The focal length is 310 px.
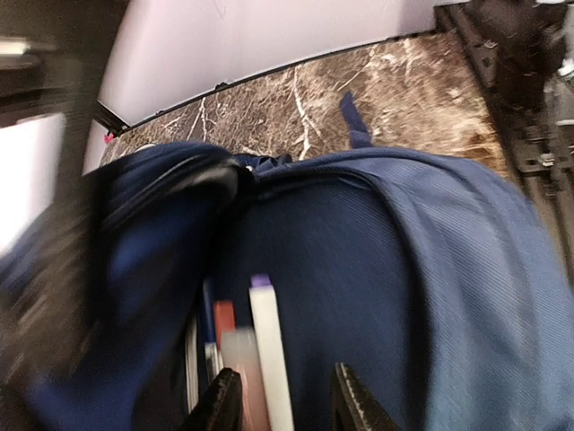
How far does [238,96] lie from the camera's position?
1.509 ft

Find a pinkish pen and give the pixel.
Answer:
(239,364)

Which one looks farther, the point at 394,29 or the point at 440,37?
the point at 394,29

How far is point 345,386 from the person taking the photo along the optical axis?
75mm

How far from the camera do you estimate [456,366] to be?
85mm

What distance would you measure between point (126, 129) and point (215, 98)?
26.5cm

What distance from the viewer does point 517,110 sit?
241 millimetres

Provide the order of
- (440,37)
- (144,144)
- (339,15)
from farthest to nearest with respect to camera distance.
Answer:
(144,144) > (339,15) > (440,37)

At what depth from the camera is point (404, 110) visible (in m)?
0.32

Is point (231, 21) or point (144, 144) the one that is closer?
point (231, 21)

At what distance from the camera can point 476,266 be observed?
3.76 inches

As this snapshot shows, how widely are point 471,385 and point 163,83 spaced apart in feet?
2.21

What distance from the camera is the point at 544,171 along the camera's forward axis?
22.0 centimetres

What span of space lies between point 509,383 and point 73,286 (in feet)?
0.44

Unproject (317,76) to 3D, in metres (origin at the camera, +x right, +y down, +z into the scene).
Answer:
(0.054, -0.196, 0.399)

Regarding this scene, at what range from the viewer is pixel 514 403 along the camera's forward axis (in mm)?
75

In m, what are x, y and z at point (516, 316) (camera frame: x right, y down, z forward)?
(0.085, 0.036, 0.083)

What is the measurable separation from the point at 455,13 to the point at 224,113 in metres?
0.39
